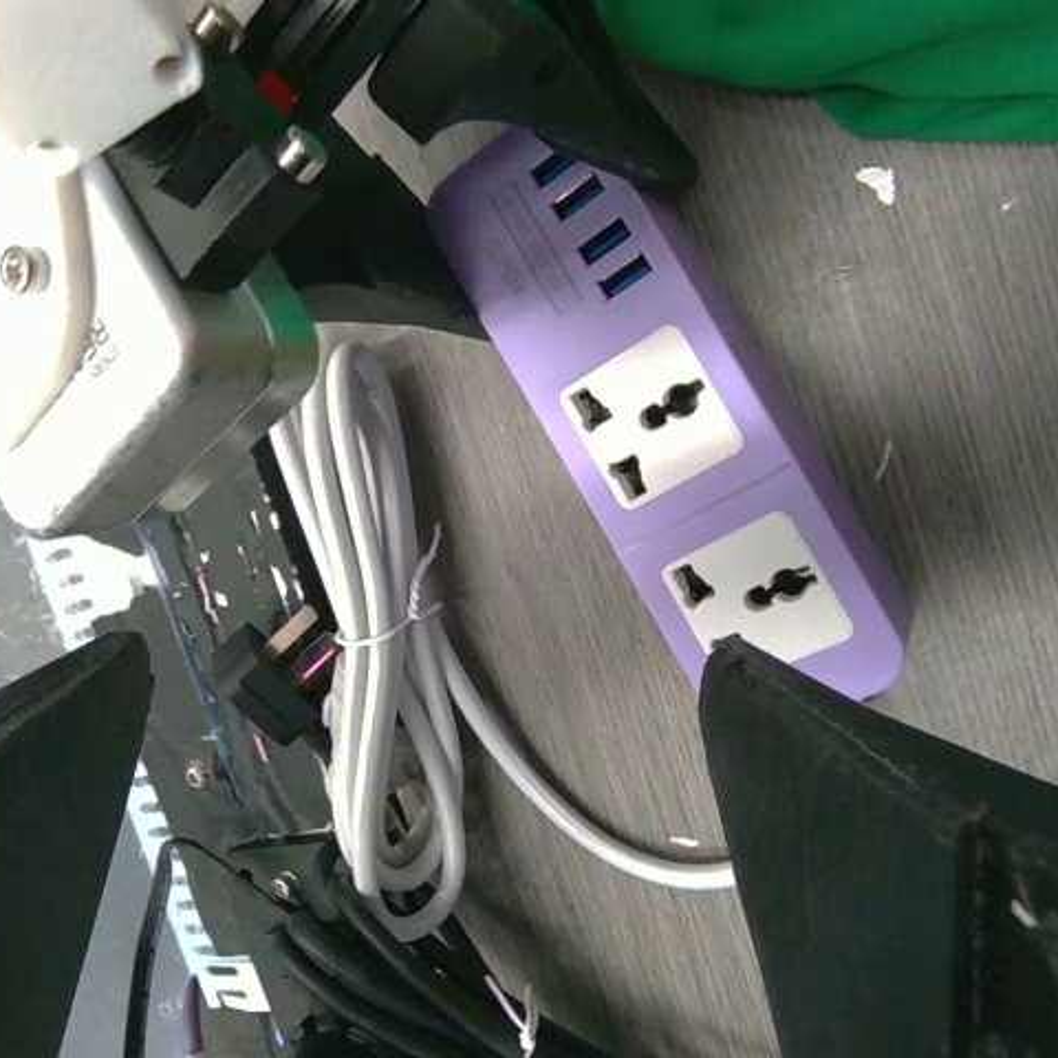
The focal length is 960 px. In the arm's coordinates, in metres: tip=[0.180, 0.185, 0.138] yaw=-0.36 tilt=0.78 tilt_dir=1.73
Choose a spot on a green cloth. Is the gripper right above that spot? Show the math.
Green cloth: pixel (1034, 71)
Spot straight below the gripper: (603, 534)
Gap right in the image ~ 0.083 m
Gap up in the image ~ 0.098 m
Image right, in the arm's axes = (cos(yaw), sin(yaw)) = (cos(-0.36), sin(-0.36)) = (0.936, -0.352)
Image up, in the arm's axes = (-sin(yaw), cos(yaw)) = (0.352, 0.936)
Move = gap right * image right + gap up * image up = 0.083 * (0.936, -0.352) + 0.098 * (0.352, 0.936) = (0.112, 0.063) m
Goal = tip + move = (0.180, 0.185) + (0.112, 0.063) = (0.292, 0.248) m
Distance to move = sqrt(0.112**2 + 0.063**2) = 0.129 m
Lined up (within 0.02 m)? 0.129 >= 0.02, so no
